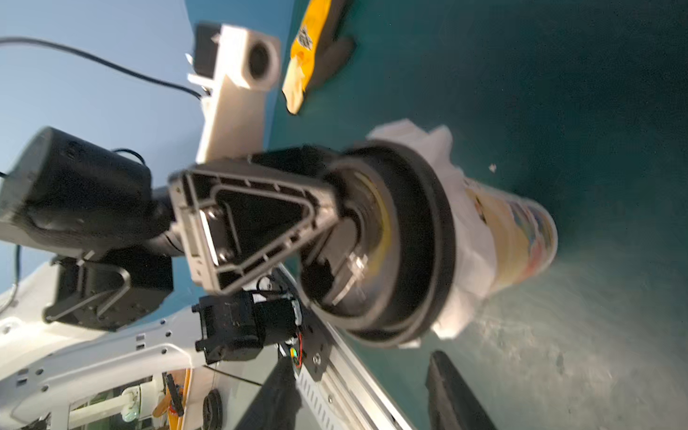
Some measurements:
How far off is point [5, 342] from whoever took this picture? Reply in plain English.
=> I'd estimate 274 mm.
How far off is point [649, 87] from whoever took this picture? Reply in plain English.
=> I'd estimate 206 mm.
How far off is point [411, 255] from whoever took this picture? Reply in plain English.
=> I'd estimate 126 mm.
How far off is point [606, 235] from whoever took this picture? Reply in plain English.
=> I'd estimate 220 mm.
How far off is point [616, 142] from whoever took this picture? Reply in plain English.
=> I'd estimate 218 mm.
How far off is point [212, 351] from whoever took this picture? Reply in plain English.
=> I'd estimate 427 mm.
